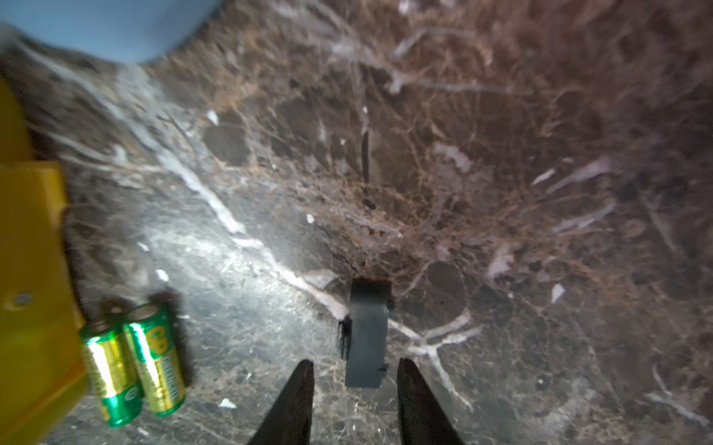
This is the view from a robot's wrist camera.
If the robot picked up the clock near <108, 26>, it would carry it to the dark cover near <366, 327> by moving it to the right in the frame.
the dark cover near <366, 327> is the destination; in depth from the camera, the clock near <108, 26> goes farther
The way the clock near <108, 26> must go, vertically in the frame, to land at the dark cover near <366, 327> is down.
